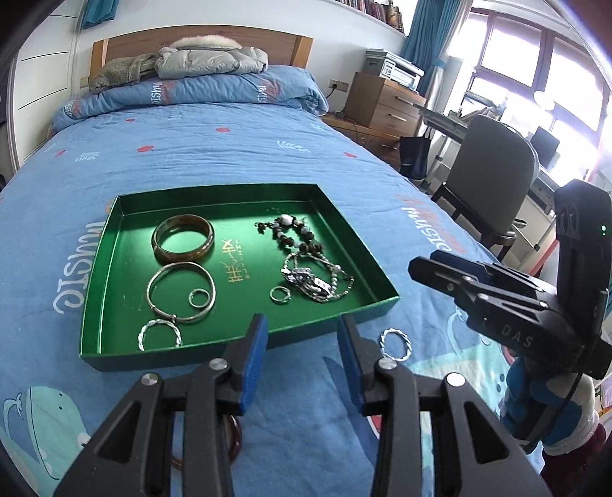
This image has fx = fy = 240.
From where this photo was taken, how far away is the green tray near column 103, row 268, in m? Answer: 0.179 m
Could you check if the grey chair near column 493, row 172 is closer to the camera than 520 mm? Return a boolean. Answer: False
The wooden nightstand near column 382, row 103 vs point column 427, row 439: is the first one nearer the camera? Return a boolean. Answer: False
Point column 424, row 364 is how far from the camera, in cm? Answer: 21.2 cm
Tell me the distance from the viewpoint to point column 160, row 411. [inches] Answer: 2.1 in
